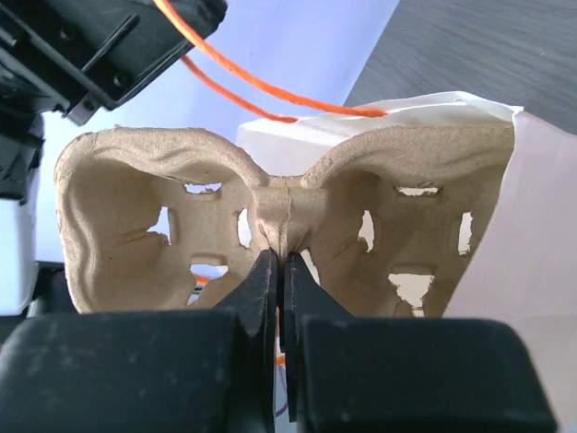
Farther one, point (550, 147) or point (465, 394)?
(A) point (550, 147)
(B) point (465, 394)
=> A
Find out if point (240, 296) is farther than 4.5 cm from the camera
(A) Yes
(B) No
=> A
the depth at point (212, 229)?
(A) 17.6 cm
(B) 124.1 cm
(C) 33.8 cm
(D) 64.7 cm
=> A
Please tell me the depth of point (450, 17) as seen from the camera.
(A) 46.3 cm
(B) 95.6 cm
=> A
